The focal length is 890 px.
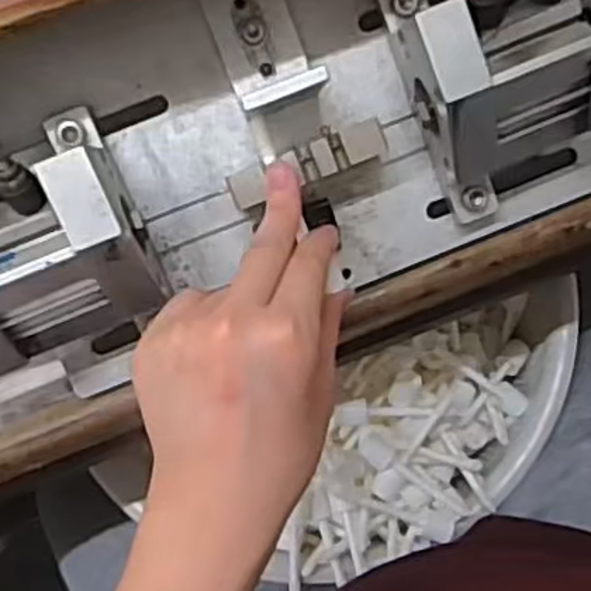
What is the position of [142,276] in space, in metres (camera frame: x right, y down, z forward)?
(-0.063, -0.007, 0.379)

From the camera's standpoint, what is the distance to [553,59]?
0.36 meters

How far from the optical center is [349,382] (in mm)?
581

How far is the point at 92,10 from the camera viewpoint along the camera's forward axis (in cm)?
41.4

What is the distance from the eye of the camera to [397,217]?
0.43 m

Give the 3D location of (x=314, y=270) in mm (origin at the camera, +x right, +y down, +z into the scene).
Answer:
(8, -9, 348)

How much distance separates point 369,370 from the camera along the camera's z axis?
0.59 m

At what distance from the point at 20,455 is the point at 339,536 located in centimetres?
22.9

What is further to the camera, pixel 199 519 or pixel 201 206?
pixel 201 206

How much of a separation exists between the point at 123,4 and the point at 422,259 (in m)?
0.18

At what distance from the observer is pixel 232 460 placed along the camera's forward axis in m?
0.32

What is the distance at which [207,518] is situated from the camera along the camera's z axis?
12.63 inches

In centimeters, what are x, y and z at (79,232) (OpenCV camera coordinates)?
(-8.2, -2.3, 35.2)

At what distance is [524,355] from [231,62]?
335 millimetres

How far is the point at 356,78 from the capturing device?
41.7cm

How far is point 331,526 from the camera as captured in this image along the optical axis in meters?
0.57

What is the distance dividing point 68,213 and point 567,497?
0.36 metres

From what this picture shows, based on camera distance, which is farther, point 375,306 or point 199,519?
point 375,306

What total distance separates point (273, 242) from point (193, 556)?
125 millimetres

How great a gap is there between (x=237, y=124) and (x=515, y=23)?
131 millimetres
